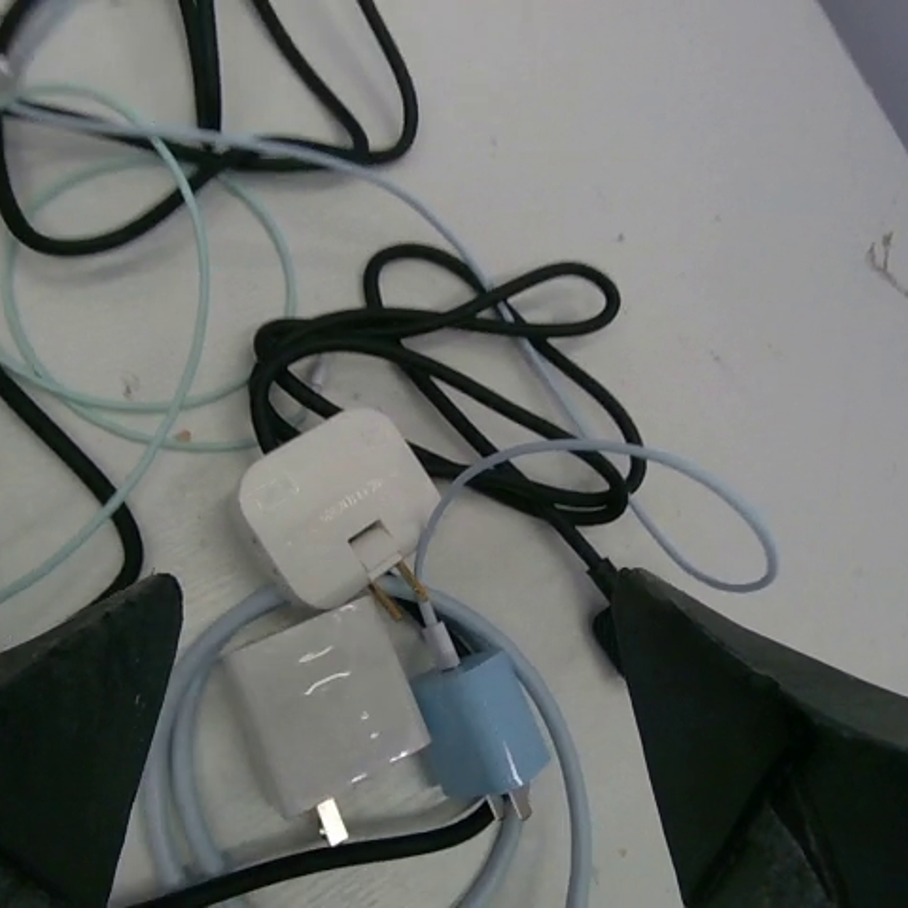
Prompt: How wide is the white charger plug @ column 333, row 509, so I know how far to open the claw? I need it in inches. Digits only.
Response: 2.5

